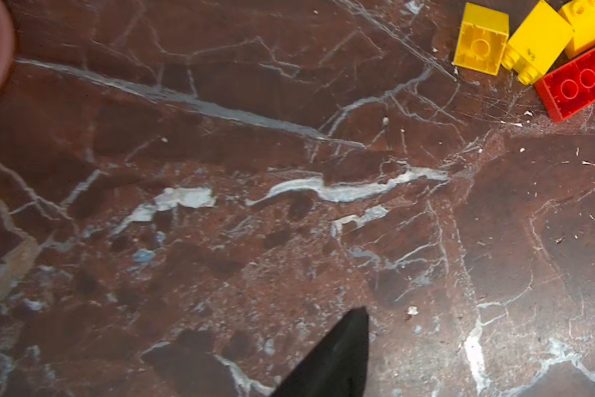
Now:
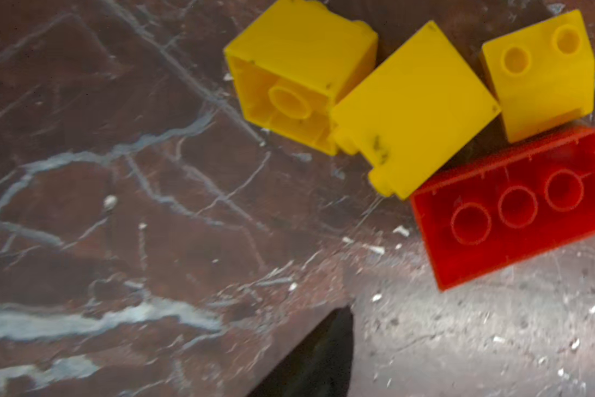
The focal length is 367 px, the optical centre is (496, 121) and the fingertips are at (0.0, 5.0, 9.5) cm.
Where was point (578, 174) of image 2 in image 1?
out of view
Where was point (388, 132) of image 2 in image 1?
[533, 45]
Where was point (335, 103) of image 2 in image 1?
[509, 38]
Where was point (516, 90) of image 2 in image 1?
[579, 23]
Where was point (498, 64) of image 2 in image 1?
[571, 12]
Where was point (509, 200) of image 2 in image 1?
[583, 76]
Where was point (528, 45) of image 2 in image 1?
[583, 3]
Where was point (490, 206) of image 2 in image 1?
[576, 79]
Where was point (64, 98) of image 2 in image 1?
[358, 72]
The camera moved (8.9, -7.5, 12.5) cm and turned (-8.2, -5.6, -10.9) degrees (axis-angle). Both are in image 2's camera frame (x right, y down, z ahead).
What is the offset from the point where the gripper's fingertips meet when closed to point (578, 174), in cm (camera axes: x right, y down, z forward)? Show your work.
Same point in image 1: out of view, so can't triangulate
Estimated depth ≈ 12.6 cm
Right of the camera = (x − centre x) × depth / focal length = (578 − 496) × 12.6 / 367 = 2.8 cm
Down from the camera = (y − centre y) × depth / focal length = (174 − 121) × 12.6 / 367 = 1.8 cm
From the fingertips = (right, down, depth) − fingertips = (2.8, 1.8, 12.6) − (0.0, 5.0, 9.5) = (2.8, -3.2, 3.1) cm
Between the fingers? no
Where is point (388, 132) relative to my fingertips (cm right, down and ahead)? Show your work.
Same point in image 1: (533, 45)
Lens distortion: small
Corrected for the turn = (533, 45) rotated by (8.2, 5.6, 10.9) degrees = (592, -1)
Parallax in x = 592 − 388 = 204 px
Pixels from centre = 592 − 496 = 96 px
Depth = (focal length × move right − pixels from centre × move ahead) / parallax = (367 × 8.9 − 96 × 12.5) / 204 = (3266.3 − 1200) / 204 = 2066.3 / 204 = 10.1 cm
Right of the camera = (x − centre x) × depth / focal length = (388 − 496) × 10.1 / 367 = -3.0 cm
Down from the camera = (y − centre y) × depth / focal length = (132 − 121) × 10.1 / 367 = 0.3 cm
From the fingertips = (right, down, depth) − fingertips = (-3.0, 0.3, 10.1) − (0.0, 5.0, 9.5) = (-3.0, -4.7, 0.6) cm
Between the fingers? no
